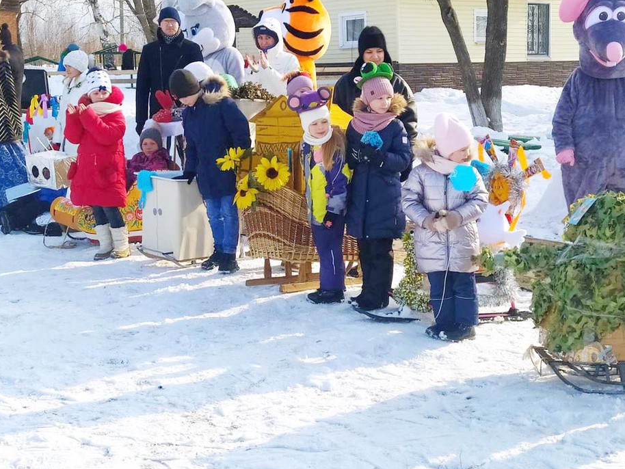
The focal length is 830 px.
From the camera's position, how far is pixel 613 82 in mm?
5325

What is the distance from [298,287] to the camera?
6202mm

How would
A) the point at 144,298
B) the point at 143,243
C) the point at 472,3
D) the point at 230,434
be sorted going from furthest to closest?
the point at 472,3
the point at 143,243
the point at 144,298
the point at 230,434

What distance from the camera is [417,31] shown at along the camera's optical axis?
20.3 metres

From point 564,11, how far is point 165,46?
4.07 metres

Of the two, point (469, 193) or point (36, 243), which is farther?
point (36, 243)

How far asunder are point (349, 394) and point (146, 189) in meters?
3.56

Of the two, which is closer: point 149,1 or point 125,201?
point 125,201

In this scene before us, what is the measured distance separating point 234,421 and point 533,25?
21.1 metres

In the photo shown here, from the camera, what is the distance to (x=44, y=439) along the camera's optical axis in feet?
12.4

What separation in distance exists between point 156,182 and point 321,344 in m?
2.70

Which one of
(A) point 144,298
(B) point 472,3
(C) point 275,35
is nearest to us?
(A) point 144,298

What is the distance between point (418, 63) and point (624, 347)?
17.2 metres

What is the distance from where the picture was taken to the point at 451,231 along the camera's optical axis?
4914mm

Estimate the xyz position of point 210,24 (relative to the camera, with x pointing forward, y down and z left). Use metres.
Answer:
(9.11, -2.30, 1.12)

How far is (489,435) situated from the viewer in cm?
365

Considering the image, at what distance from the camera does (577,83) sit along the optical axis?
5404mm

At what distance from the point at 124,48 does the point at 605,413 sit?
18427mm

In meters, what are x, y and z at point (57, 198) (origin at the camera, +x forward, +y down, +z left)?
(8.36, -0.36, 2.53)

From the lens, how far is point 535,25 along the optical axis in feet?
75.1

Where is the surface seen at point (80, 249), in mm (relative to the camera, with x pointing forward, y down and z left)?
(8010, 138, 2204)

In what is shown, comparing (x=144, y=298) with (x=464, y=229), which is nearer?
(x=464, y=229)

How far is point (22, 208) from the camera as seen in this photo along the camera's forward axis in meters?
8.76
